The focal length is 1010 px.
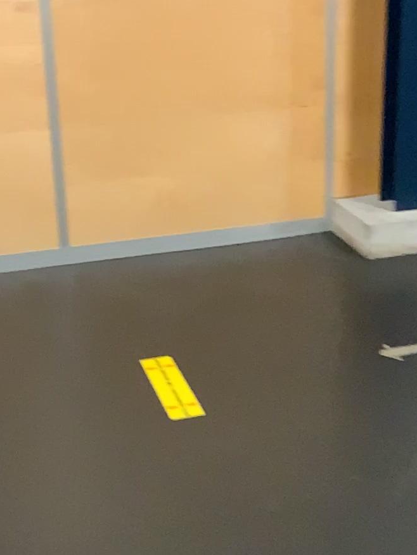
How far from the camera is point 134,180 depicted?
4069 millimetres

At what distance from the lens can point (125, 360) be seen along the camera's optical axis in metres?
3.28

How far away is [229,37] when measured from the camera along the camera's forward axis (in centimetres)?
396

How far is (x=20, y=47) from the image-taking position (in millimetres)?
3754

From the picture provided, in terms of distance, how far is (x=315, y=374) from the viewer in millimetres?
3182

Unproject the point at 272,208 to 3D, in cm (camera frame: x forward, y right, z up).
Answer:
(429, 27, 29)

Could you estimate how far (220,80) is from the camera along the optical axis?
401 centimetres

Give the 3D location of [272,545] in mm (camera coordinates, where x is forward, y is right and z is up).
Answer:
(2381, 148, -621)

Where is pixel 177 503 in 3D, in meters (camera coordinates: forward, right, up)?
(2.55, -0.08, -0.56)

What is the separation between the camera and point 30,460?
8.99ft

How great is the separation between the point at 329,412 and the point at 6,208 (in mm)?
1664

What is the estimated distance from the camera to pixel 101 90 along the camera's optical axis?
12.8ft

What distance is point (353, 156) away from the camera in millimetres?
4294
